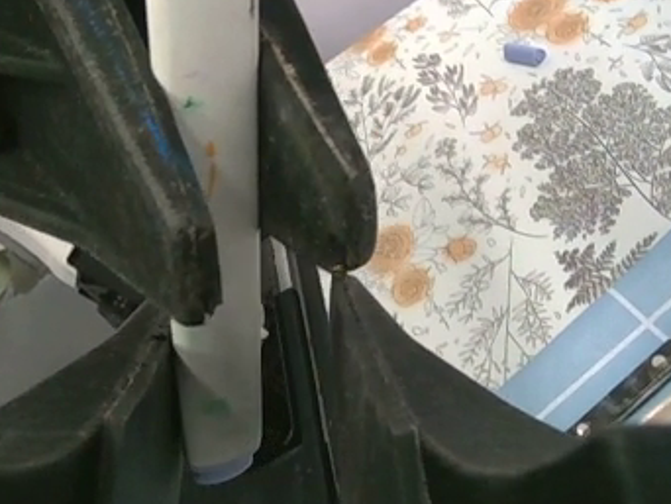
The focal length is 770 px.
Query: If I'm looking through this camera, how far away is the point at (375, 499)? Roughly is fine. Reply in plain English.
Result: Estimated at 10 cm.
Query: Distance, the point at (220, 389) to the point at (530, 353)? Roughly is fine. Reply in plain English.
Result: Estimated: 33 cm.
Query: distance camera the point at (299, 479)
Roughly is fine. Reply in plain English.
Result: It's roughly 47 cm from the lens.
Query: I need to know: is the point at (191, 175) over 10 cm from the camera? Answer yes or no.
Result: no
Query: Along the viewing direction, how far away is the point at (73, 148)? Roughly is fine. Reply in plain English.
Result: About 10 cm.
